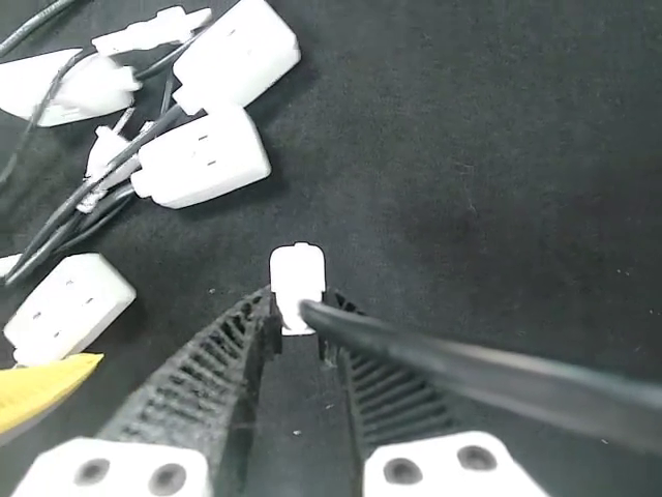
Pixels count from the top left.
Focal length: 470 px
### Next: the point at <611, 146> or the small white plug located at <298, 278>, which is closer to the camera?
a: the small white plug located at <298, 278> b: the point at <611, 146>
a

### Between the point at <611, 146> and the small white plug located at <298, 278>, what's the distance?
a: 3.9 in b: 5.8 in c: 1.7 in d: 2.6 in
b

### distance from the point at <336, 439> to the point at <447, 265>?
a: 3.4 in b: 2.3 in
a

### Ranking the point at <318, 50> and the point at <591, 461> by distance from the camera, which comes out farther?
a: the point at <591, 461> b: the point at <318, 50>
b

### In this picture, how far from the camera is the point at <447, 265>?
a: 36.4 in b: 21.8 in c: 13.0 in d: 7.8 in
d

